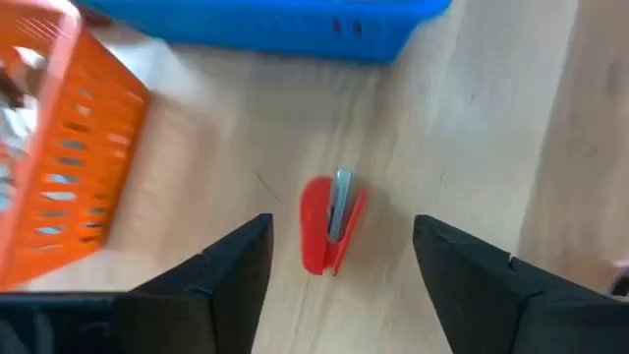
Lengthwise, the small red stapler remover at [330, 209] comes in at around 0.047 m.
